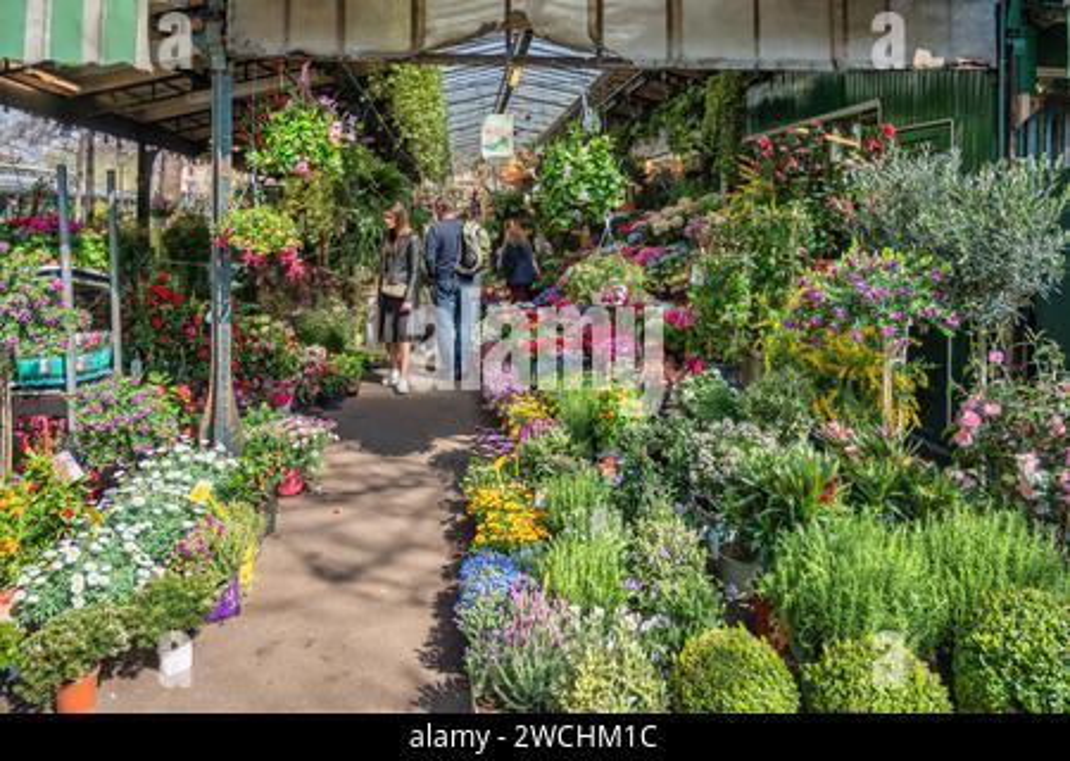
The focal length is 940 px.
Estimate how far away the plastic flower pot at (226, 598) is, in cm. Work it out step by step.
Edge pixels: (237, 573), (207, 621)
True size ~ 26.0 cm
Apparent size = sqrt((237 - 207)**2 + (621 - 573)**2) = 57 px
Depth = focal length * true size / apparent size = 940 * 26.0 / 57 = 428.8 cm
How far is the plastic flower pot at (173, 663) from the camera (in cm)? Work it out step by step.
Edge pixels: (175, 631), (175, 688)
True size ~ 22.7 cm
Apparent size = 688 - 631 = 57 px
Depth = focal length * true size / apparent size = 940 * 22.7 / 57 = 374.4 cm
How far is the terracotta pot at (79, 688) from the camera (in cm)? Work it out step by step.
Edge pixels: (92, 669), (91, 712)
True size ~ 15.5 cm
Apparent size = sqrt((92 - 91)**2 + (712 - 669)**2) = 43 px
Depth = focal length * true size / apparent size = 940 * 15.5 / 43 = 338.8 cm
